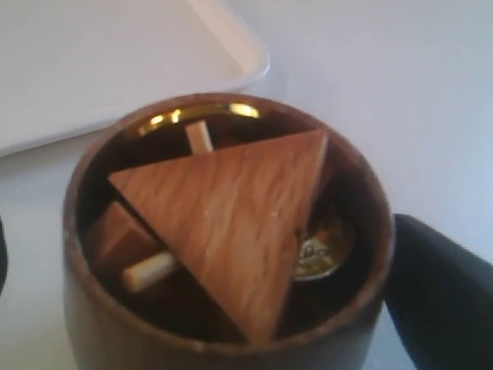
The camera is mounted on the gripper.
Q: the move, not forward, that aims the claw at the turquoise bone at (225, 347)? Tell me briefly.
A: I can't find the turquoise bone in this picture.
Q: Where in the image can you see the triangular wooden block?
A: (238, 211)
